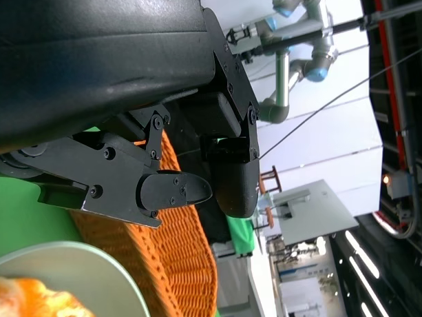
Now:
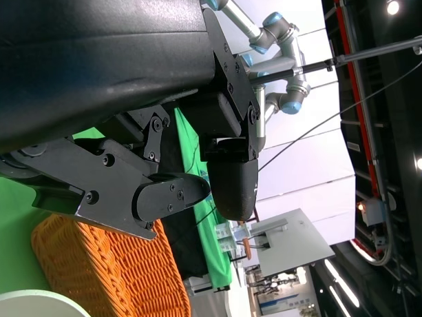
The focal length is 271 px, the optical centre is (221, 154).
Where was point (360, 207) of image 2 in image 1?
[385, 179]
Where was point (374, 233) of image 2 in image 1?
[398, 206]
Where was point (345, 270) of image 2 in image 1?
[366, 242]
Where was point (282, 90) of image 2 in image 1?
[307, 56]
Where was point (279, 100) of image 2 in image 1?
[303, 67]
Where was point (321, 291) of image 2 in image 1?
[340, 261]
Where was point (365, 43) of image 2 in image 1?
[400, 0]
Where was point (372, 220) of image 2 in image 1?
[398, 193]
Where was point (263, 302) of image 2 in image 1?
[282, 270]
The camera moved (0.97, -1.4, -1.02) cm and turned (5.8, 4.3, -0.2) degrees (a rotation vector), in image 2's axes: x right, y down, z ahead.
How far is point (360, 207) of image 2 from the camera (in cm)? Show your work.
Same point in image 1: (385, 179)
Lens distortion: small
Without the rotation = (385, 179) rotated by (-5.8, -4.3, 0.2) degrees = (360, 206)
Disparity in y = 206 - 207 = -1 px, too small to triangulate
Depth by eye: about 425.3 cm
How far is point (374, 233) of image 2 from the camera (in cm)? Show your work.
Same point in image 1: (398, 206)
Lens distortion: small
Without the rotation = (398, 206) rotated by (-5.8, -4.3, 0.2) degrees = (374, 233)
Disparity in x = 374 - 374 = 0 px, too small to triangulate
Depth by eye: about 436.2 cm
